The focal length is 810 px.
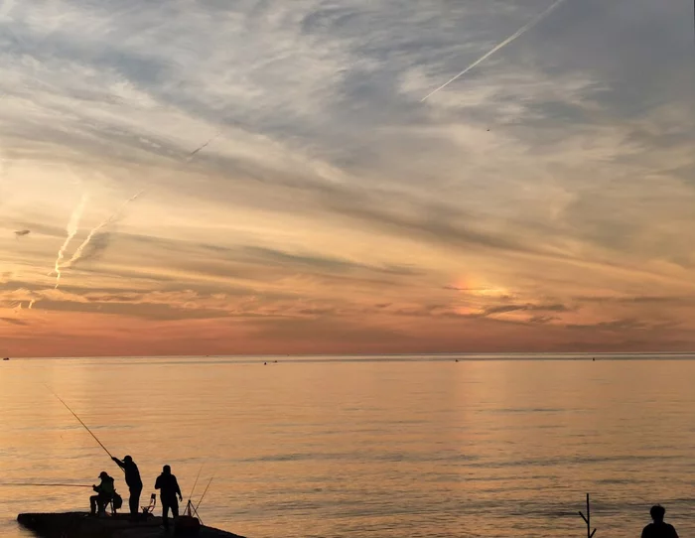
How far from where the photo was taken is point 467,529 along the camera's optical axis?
38312 millimetres

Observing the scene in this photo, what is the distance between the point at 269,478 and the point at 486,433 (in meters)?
32.5

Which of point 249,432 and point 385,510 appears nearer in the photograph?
point 385,510

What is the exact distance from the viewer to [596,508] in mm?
42406

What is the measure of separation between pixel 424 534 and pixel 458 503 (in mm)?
6871

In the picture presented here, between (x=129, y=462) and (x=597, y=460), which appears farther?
(x=597, y=460)

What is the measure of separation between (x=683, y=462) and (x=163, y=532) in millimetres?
41935

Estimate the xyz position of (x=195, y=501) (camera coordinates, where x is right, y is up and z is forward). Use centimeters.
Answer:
(-864, -1320, 4591)

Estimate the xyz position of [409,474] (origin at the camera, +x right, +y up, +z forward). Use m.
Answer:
(4.10, -13.60, 53.44)

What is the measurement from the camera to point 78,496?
46.7 m

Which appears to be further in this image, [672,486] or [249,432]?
[249,432]

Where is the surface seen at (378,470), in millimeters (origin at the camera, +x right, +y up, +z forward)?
(2106, -13536, 54500)

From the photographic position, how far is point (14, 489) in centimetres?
4950

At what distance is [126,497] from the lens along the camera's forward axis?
155 ft

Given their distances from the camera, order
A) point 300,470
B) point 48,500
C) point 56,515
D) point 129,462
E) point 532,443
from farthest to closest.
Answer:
point 532,443
point 300,470
point 48,500
point 56,515
point 129,462

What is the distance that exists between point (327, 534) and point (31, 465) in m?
31.9

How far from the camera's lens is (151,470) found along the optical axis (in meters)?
56.5

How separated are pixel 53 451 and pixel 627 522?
47.5 m

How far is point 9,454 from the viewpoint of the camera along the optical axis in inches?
2566

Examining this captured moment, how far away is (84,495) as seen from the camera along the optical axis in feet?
154

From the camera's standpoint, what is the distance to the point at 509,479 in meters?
51.2

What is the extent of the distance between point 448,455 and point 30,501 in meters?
30.7

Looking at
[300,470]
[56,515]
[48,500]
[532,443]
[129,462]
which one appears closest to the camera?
[129,462]
